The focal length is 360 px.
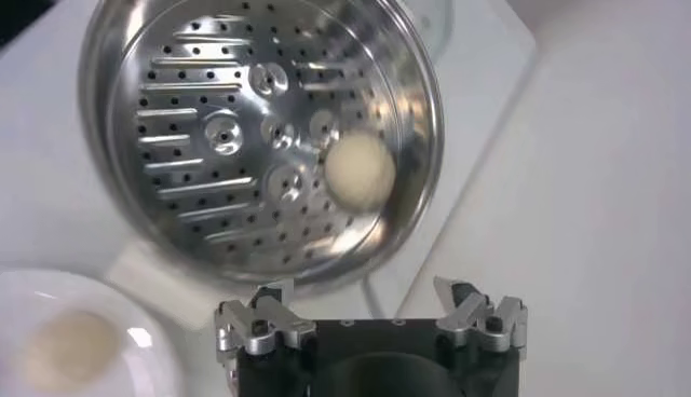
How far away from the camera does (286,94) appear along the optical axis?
35.9cm

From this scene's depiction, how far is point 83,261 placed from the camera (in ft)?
1.307

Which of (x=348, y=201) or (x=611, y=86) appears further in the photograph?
(x=611, y=86)

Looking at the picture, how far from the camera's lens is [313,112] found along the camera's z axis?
371 millimetres

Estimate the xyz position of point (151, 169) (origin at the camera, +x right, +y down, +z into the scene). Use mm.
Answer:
(-171, -31, 308)

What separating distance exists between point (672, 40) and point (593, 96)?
4.49 inches

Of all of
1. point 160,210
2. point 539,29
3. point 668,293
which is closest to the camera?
point 160,210

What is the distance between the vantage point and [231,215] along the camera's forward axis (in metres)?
0.336

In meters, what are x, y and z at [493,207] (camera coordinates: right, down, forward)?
(0.236, 0.004, 0.575)

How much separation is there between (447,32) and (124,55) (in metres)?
0.519

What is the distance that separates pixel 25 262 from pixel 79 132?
0.501 ft

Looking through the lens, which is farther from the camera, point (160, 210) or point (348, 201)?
point (348, 201)

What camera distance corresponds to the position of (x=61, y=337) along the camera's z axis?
1.259ft

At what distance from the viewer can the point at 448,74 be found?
62.9cm

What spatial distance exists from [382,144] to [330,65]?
0.331 feet

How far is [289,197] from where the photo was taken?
14.14 inches

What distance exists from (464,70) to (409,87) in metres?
0.335

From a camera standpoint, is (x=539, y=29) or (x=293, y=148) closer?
(x=293, y=148)

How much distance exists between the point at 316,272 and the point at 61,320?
29.1 cm

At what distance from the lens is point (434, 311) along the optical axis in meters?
0.588

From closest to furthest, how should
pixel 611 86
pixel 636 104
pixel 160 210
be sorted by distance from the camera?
pixel 160 210 < pixel 636 104 < pixel 611 86

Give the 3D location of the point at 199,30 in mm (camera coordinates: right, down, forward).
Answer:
(-138, -161, 326)

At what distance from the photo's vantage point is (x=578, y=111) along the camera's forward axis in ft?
1.843
